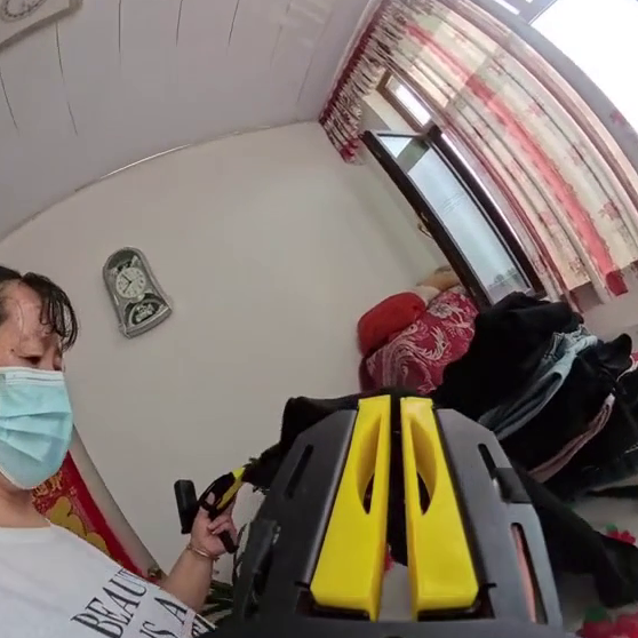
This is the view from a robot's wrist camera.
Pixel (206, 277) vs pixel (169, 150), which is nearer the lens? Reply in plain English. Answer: Closer: pixel (206, 277)
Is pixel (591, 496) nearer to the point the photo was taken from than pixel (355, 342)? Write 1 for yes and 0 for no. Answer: 1
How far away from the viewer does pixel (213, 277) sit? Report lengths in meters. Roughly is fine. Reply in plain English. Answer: Estimated at 2.0 m.
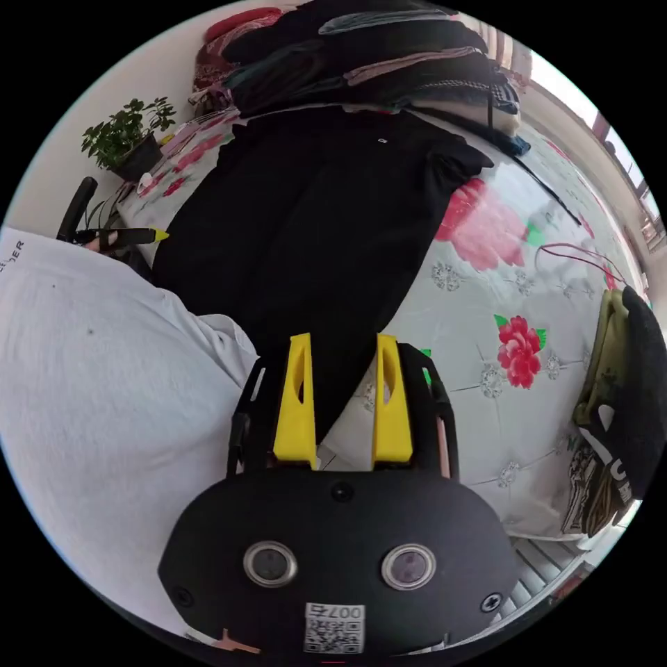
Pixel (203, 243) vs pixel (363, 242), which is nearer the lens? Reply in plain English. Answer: Closer: pixel (363, 242)
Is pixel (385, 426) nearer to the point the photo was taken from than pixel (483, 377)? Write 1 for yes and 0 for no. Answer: 1
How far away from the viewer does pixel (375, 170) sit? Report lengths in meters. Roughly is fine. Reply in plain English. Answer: Estimated at 0.2 m.
